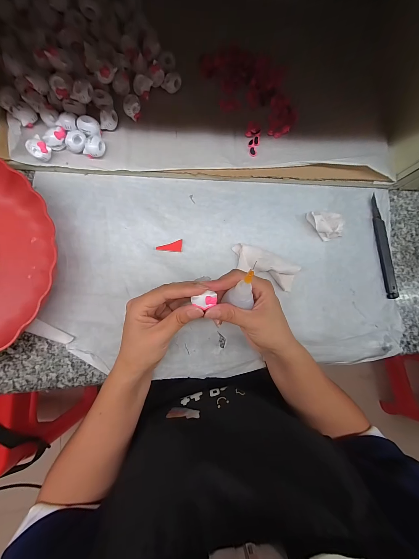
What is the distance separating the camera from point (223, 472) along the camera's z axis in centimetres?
20.3

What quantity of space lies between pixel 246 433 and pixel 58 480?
21.3 centimetres

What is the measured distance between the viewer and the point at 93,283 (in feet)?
0.94

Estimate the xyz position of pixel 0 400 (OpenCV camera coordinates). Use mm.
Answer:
(-443, 255, 487)

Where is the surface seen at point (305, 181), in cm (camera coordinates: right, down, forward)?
(14.1, -14.4, 33.8)

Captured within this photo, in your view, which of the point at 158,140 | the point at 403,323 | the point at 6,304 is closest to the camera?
the point at 6,304

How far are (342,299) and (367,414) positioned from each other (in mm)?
1598

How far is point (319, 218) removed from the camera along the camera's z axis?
322 mm

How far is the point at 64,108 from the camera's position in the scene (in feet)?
0.94

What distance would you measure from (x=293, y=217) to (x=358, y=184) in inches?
4.79

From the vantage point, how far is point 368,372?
117.7 centimetres

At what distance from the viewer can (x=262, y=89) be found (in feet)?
1.07

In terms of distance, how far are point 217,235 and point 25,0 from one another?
0.36 metres

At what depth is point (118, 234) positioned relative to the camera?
300mm

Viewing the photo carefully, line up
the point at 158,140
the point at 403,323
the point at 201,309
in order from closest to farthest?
the point at 201,309
the point at 158,140
the point at 403,323

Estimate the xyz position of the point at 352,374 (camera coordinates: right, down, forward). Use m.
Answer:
(0.795, 0.531, 1.280)

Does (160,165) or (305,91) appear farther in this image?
(305,91)

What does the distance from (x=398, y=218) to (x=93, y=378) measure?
0.50 m

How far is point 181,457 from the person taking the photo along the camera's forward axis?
0.727 ft

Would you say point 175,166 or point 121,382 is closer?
point 121,382

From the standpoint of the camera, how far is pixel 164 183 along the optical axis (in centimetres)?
31.9

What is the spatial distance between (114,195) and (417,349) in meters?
0.50

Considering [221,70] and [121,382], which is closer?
[121,382]
